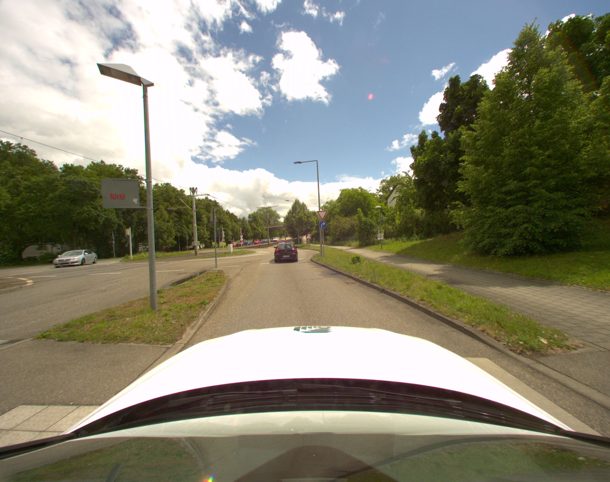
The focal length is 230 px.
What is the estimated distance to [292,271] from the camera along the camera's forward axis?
12.0 metres

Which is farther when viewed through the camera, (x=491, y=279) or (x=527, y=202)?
(x=527, y=202)

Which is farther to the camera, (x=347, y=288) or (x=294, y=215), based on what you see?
(x=294, y=215)

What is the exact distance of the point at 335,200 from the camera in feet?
153

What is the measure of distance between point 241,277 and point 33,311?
592cm

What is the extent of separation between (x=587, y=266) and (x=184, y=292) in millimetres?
10885

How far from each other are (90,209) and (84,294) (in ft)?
106

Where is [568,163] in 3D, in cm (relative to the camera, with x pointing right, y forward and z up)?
(892, 786, 258)

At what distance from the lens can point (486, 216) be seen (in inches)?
412

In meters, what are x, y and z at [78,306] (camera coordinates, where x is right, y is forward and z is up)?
(-5.96, 5.90, -1.70)

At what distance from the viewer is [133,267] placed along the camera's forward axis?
52.2 ft

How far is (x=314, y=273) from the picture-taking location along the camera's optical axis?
35.6 feet

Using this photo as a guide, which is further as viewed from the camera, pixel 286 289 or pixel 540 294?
pixel 286 289

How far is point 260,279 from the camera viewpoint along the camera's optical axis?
31.9 feet

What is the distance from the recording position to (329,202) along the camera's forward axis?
4791 centimetres

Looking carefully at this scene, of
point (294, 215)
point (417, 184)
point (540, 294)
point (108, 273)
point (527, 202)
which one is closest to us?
point (540, 294)

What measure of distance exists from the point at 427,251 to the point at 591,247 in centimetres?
676

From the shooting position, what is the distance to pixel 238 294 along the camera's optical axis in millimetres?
6891

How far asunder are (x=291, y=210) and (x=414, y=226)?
90.9ft

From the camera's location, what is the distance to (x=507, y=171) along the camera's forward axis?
30.8 feet

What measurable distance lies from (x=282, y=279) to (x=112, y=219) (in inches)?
1499

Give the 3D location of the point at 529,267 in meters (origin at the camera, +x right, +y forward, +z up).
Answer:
(7.02, 7.26, -0.86)

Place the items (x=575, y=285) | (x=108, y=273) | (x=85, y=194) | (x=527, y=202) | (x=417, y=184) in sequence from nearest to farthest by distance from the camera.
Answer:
(x=575, y=285), (x=527, y=202), (x=108, y=273), (x=417, y=184), (x=85, y=194)
